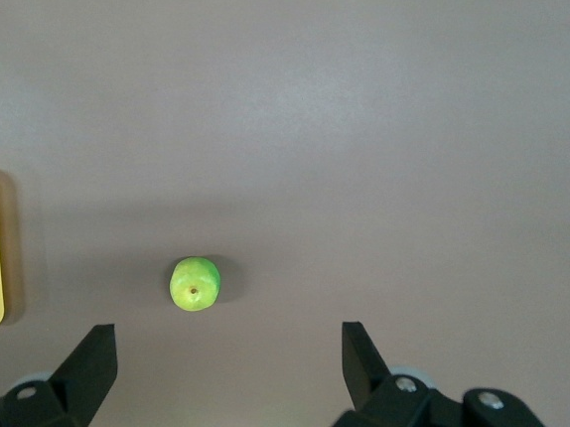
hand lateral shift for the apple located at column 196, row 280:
3 inches to the left.
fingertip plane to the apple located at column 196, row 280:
16 inches.
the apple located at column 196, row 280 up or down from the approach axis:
Down.
